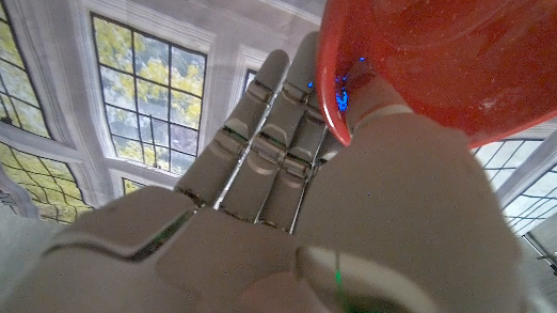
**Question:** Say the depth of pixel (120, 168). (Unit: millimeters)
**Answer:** 542

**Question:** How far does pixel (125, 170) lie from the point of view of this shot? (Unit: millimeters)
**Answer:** 545

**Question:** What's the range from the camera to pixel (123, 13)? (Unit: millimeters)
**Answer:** 352

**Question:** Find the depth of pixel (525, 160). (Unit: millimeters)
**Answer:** 526

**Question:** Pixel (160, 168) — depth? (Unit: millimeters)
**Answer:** 532

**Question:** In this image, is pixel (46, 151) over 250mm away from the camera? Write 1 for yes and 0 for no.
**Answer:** 1

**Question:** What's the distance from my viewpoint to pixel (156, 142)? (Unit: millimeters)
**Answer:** 487

